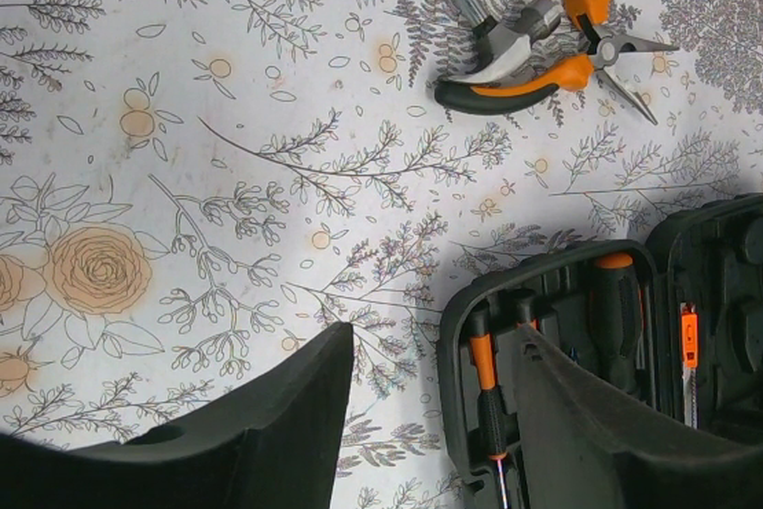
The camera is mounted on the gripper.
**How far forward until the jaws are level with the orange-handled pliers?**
About 20.8cm.

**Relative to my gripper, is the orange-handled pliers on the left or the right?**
Right.

